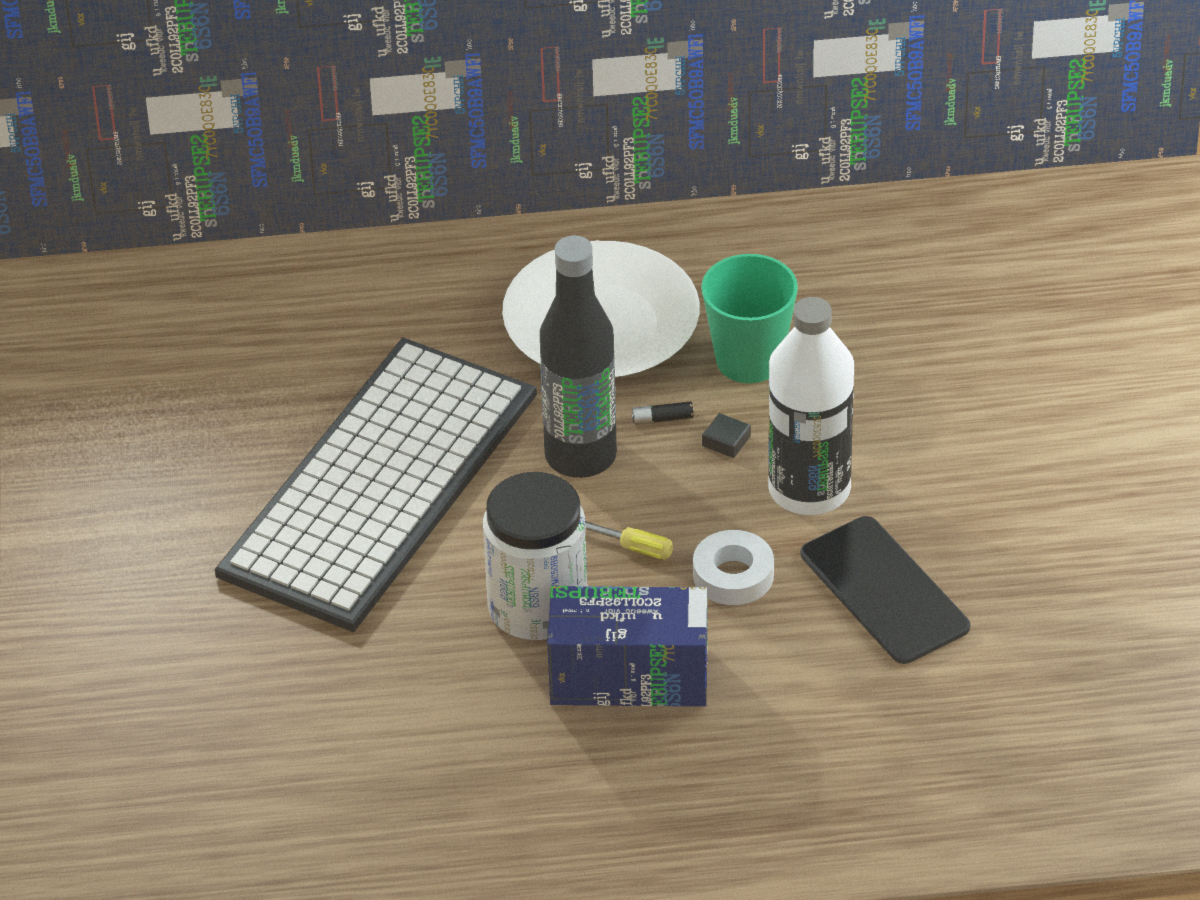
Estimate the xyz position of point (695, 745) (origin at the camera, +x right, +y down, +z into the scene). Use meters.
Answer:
(0.074, 0.230, 3.555)

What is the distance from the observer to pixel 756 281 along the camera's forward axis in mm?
3830

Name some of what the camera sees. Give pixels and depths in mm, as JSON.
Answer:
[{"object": "box", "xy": [628, 646], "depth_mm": 3533}, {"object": "jar", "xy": [531, 549], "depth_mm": 3556}]

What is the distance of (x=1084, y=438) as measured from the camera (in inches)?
148.75

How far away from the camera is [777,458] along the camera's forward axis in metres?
3.696

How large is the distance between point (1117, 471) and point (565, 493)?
0.484m

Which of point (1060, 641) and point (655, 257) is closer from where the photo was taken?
point (1060, 641)

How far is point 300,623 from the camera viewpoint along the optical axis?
3.653 metres

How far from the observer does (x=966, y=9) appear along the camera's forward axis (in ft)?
13.389

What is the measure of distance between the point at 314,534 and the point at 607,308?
14.20 inches

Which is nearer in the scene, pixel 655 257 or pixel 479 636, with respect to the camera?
pixel 479 636

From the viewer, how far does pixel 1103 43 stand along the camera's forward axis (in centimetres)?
412.7

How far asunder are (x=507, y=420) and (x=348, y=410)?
13.3 centimetres

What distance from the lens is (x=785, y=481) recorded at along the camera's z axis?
12.158 feet

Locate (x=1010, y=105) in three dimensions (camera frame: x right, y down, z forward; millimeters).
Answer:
(375, -315, 4169)

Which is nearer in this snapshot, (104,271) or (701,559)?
(701,559)

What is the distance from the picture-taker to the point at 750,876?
3.463 m

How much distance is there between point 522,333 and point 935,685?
0.508m
